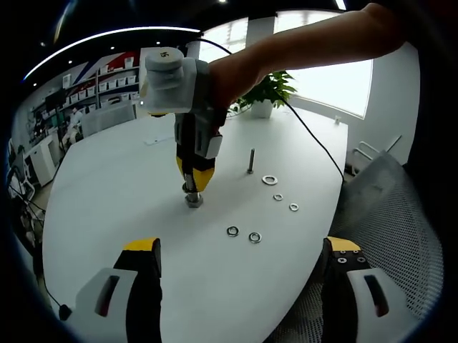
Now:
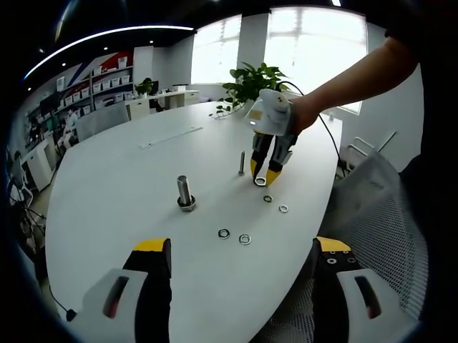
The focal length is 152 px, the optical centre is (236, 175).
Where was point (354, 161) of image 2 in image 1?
[359, 165]
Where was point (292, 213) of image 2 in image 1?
[302, 211]
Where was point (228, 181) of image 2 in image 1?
[237, 179]
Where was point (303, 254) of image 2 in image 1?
[314, 254]
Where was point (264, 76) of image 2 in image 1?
[271, 78]
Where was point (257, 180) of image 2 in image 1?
[266, 178]
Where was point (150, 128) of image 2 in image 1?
[156, 126]
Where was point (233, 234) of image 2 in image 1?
[242, 232]
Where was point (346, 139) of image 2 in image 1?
[352, 144]
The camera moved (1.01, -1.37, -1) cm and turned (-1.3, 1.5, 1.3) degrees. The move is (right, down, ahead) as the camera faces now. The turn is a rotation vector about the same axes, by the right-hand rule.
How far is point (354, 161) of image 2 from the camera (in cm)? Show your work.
In image 1: (359, 165)
Lens distortion: too large to triangulate
Depth by eye: about 117.7 cm
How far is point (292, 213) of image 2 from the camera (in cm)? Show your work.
In image 1: (302, 211)
Lens distortion: too large to triangulate
Depth by eye: about 27.6 cm
